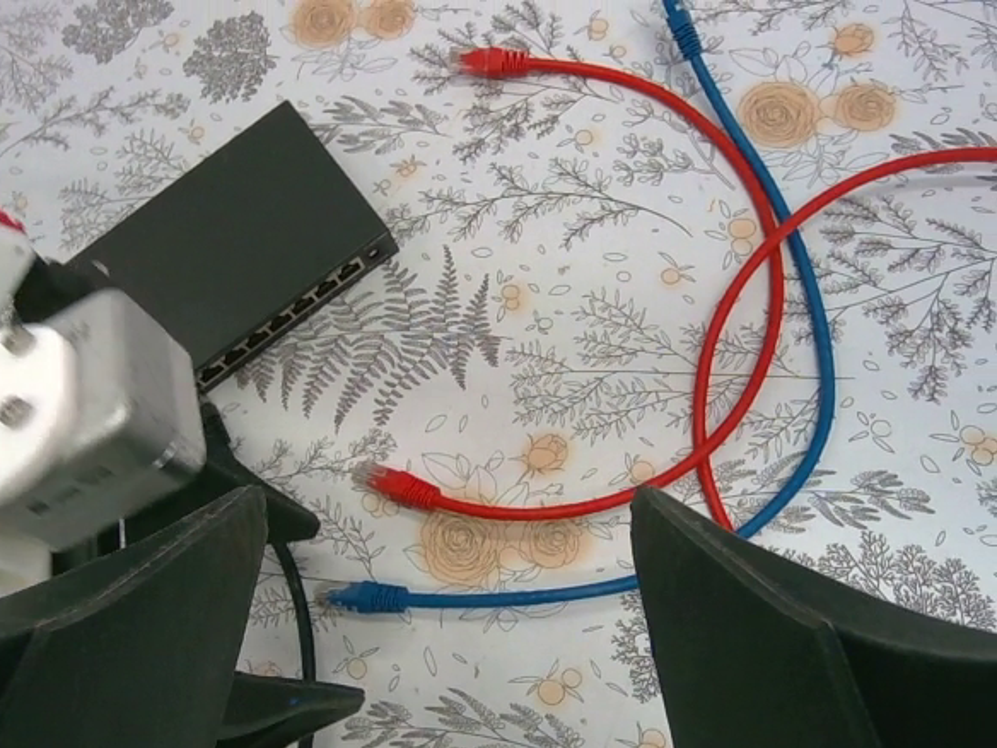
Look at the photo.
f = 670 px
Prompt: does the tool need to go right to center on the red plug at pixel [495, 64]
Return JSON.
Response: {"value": true}

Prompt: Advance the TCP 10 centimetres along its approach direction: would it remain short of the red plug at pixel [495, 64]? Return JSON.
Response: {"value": true}

